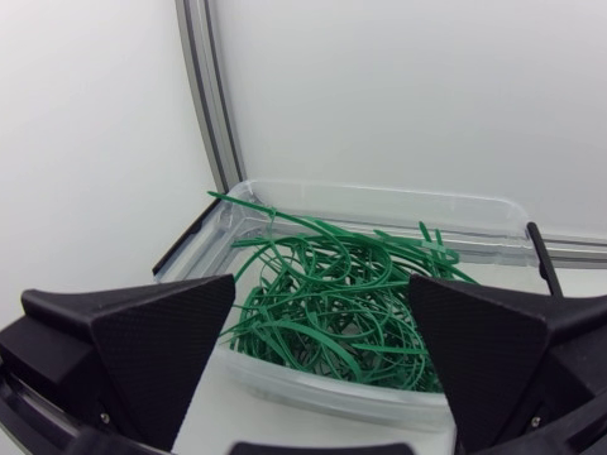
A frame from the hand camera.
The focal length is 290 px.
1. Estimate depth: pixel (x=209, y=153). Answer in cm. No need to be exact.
42 centimeters
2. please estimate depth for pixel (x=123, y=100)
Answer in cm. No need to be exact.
26 centimeters
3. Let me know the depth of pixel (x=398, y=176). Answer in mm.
394 millimeters
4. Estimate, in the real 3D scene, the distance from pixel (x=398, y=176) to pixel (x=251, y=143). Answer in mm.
236 millimeters
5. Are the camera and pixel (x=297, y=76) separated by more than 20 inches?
no
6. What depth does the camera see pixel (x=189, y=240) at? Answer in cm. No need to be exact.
23 centimeters
